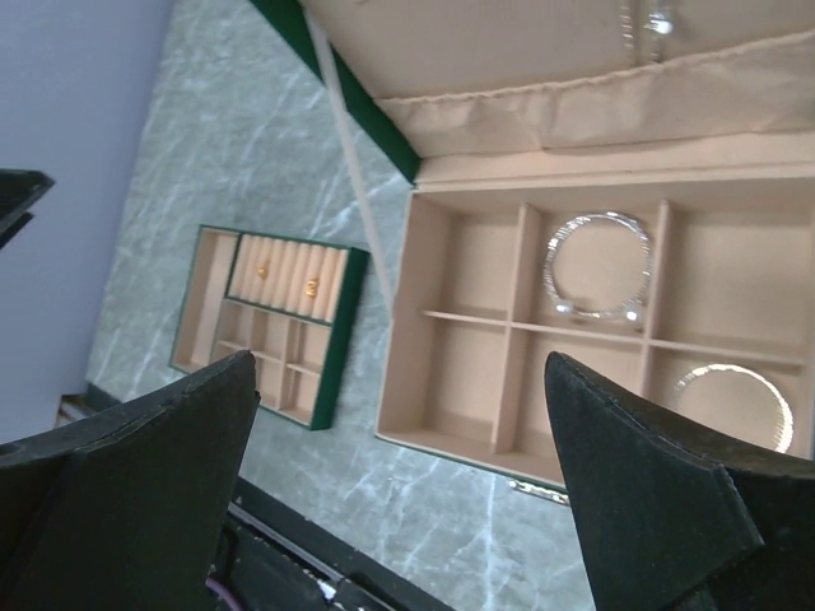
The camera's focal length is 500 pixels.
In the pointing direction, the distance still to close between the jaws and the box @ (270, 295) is 21.6 cm.
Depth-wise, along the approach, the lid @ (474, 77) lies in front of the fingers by 16.9 cm.
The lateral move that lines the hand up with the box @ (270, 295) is 13.1 cm to the left.
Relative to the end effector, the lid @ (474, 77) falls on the right.
